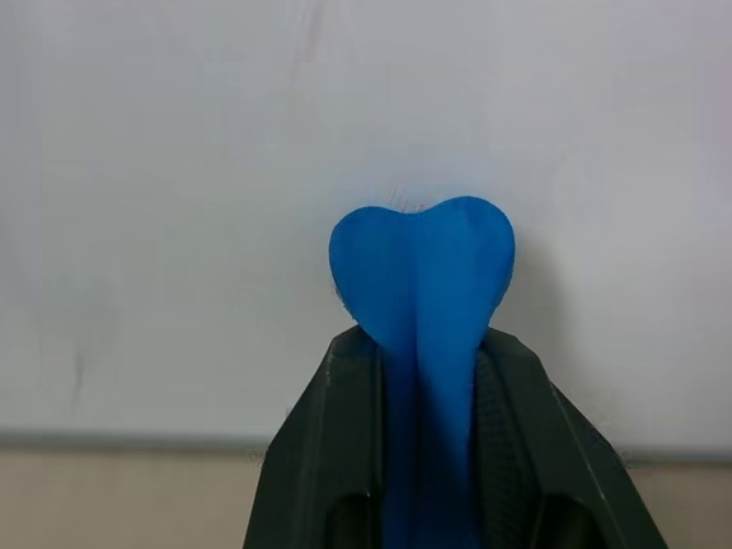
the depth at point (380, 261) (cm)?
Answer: 8.8 centimetres
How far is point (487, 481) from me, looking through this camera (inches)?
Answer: 2.8 inches
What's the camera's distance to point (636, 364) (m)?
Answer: 0.129 metres
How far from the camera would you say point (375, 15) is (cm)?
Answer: 8.6 centimetres
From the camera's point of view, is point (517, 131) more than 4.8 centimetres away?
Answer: yes
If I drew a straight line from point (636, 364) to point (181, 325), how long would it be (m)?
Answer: 0.116 metres
